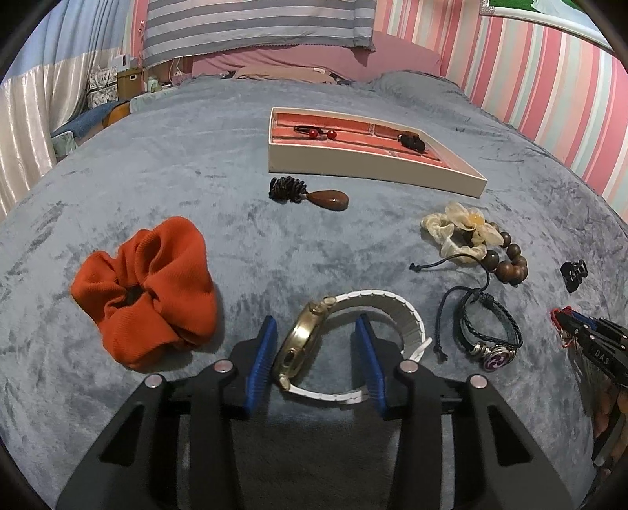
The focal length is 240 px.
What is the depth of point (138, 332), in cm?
8.4
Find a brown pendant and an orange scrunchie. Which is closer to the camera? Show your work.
Brown pendant: at (328, 199), depth ≈ 22.1 cm
Orange scrunchie: at (175, 310), depth ≈ 9.1 cm
Depths: 9.1 < 22.1
Closer to the camera: orange scrunchie
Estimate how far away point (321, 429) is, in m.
0.095
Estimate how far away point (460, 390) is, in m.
0.060
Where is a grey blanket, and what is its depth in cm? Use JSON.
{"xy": [190, 156], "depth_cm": 27.5}
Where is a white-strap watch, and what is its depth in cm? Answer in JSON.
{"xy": [304, 335], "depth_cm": 9.4}
